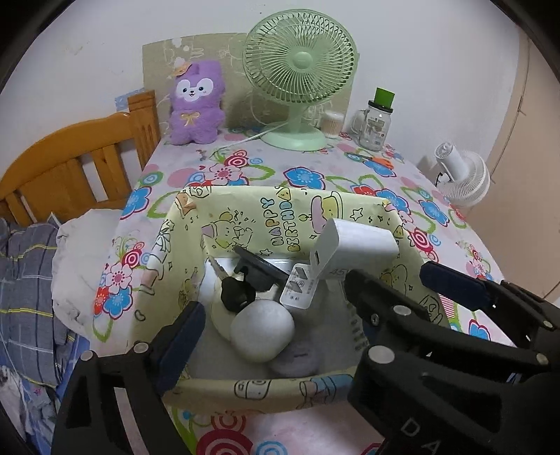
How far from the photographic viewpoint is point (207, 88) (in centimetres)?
36.9

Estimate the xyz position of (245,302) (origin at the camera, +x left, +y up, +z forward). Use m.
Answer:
(0.033, -0.051, 0.183)

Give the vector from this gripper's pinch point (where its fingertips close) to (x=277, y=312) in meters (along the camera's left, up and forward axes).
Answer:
(0.004, -0.019, 0.036)

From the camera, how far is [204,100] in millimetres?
379

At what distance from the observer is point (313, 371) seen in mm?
165

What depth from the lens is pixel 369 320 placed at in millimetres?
79

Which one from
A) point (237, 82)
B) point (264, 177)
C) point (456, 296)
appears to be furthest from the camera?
point (237, 82)

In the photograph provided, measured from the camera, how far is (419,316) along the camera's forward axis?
0.216 feet

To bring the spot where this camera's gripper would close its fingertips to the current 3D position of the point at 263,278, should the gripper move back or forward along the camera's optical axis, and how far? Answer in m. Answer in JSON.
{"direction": "forward", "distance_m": 0.044}

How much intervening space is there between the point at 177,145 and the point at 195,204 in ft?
1.24

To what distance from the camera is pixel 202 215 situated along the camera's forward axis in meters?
0.18

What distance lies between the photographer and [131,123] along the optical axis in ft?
1.28

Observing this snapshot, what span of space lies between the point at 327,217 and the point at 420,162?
0.89m

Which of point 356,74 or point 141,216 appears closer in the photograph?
point 141,216

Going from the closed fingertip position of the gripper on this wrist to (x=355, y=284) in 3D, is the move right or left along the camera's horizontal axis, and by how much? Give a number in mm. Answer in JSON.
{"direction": "right", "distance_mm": 37}

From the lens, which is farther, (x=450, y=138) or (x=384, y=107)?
(x=450, y=138)

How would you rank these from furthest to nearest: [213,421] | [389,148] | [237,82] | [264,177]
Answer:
[389,148]
[237,82]
[264,177]
[213,421]

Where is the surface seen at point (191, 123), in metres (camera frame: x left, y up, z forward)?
(0.205, 0.274, 0.399)

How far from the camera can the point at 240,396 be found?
75 millimetres

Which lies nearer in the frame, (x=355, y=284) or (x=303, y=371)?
(x=355, y=284)

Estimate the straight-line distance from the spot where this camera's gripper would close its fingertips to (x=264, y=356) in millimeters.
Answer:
53

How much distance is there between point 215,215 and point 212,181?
0.615 feet

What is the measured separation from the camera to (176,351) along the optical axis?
0.239 ft

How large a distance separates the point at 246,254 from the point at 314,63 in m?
0.35

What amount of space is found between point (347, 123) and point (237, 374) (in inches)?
28.02

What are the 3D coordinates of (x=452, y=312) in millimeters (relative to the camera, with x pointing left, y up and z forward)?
(-236, -93, 219)

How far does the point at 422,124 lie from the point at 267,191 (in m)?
0.84
